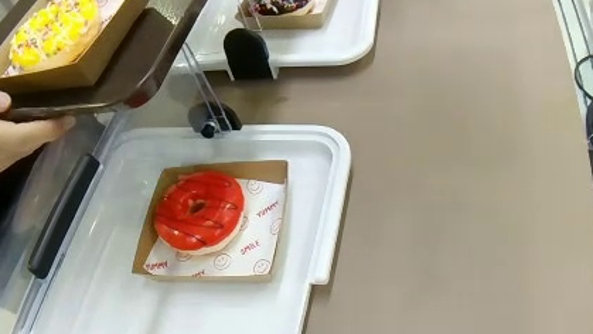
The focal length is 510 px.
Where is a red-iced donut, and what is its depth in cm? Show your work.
Pixel: (200, 211)
Endpoints: (163, 199), (240, 225)
Apparent span = √((240 - 163)² + (225 - 199)²) = 81 px
Actual span ≈ 8.4 cm
Distance from the camera = focal length · actual span / apparent span = 510 · 8.4 / 81 = 52.9 cm
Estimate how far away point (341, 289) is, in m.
0.457
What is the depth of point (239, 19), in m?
0.683
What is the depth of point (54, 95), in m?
0.369
